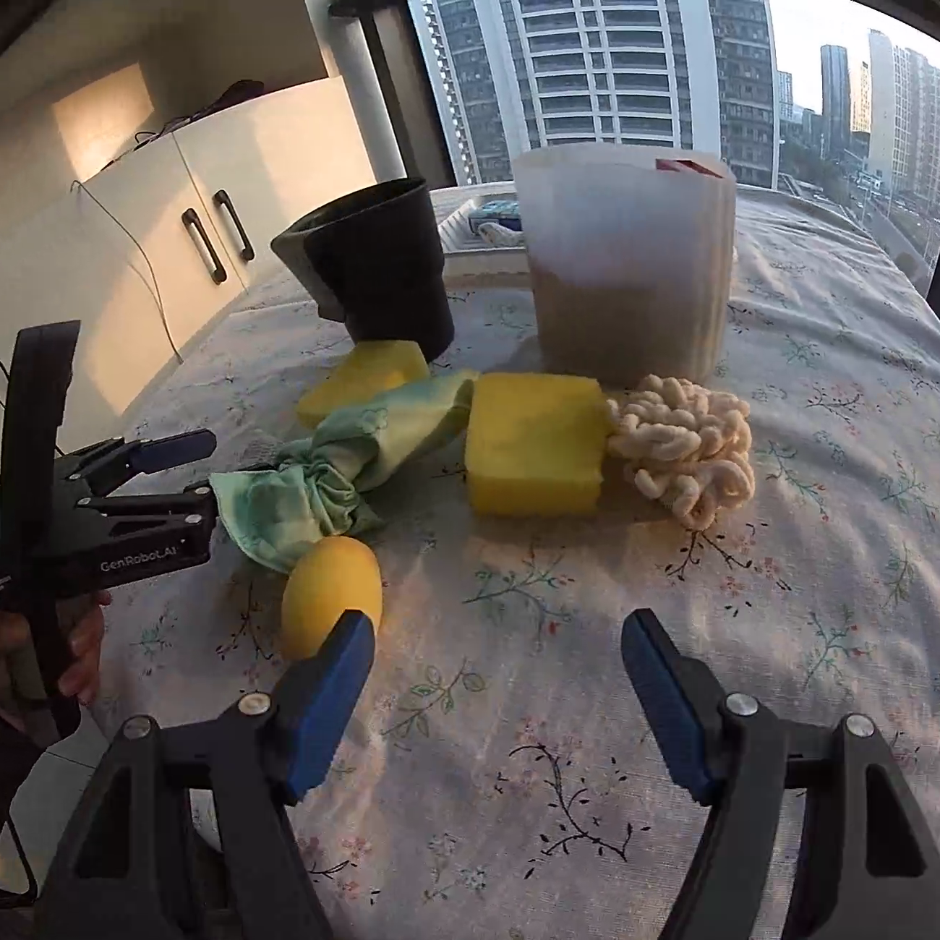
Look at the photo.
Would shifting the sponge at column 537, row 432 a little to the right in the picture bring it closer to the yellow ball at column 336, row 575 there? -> no
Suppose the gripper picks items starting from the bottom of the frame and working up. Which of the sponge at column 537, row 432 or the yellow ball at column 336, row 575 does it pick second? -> the sponge
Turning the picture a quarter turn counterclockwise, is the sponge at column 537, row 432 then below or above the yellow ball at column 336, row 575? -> above
